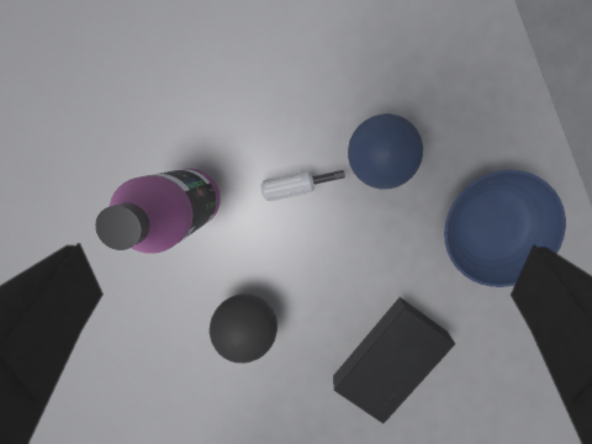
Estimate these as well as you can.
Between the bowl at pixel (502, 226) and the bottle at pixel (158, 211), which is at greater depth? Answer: the bowl
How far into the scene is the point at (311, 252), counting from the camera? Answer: 40 centimeters
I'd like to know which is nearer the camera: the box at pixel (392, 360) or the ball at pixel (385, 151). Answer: the ball
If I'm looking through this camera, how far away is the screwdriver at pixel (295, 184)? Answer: 36 centimeters
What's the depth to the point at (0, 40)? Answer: 37 centimeters
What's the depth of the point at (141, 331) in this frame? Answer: 43 centimeters
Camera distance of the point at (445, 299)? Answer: 40 centimeters
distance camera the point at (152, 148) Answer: 39 centimeters
